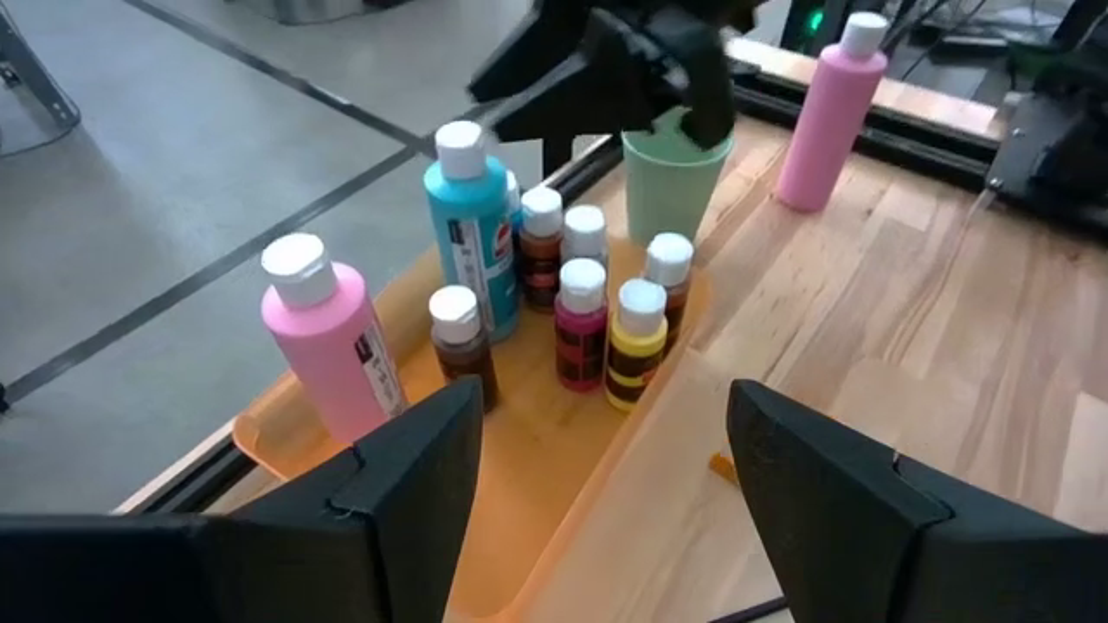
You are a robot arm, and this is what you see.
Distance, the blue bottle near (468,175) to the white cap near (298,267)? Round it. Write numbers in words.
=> eleven centimetres
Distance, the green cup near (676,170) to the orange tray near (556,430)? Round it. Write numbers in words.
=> twenty centimetres
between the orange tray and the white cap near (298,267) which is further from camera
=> the orange tray
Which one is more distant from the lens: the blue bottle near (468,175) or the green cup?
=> the green cup
